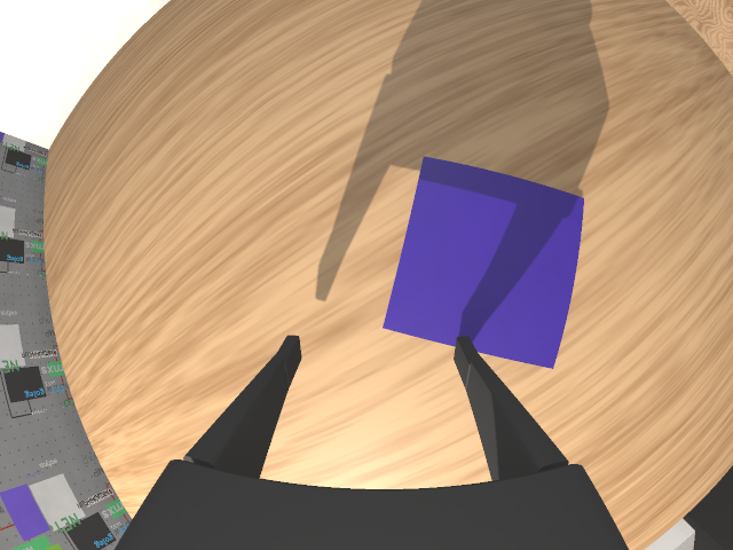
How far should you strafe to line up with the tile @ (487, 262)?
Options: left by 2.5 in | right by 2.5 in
right by 2.5 in
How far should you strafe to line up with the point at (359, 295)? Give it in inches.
Left by 0.5 in
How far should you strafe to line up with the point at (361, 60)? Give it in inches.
Left by 0.5 in
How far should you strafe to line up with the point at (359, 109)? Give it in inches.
Left by 0.6 in
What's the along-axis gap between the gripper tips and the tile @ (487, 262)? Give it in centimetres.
2.0 cm
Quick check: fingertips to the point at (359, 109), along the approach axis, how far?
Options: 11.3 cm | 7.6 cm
7.6 cm
